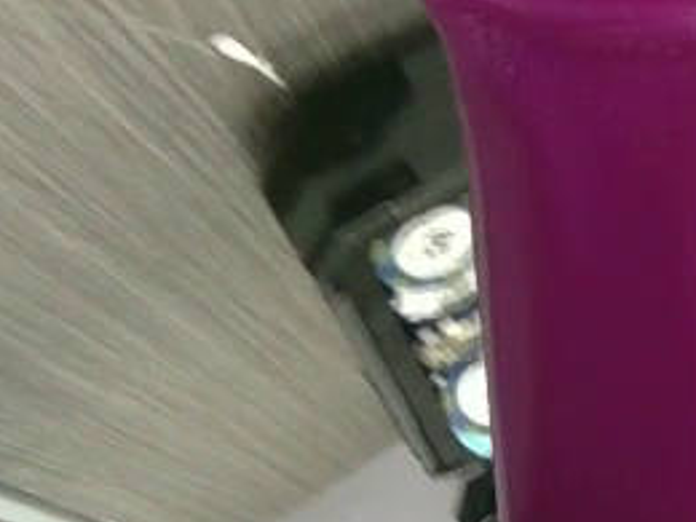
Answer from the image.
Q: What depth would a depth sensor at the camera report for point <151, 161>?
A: That's 0.343 metres.
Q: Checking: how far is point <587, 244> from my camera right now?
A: The camera is 0.087 metres from point <587, 244>.
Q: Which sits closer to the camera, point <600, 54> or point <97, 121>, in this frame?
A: Looks like point <600, 54>.
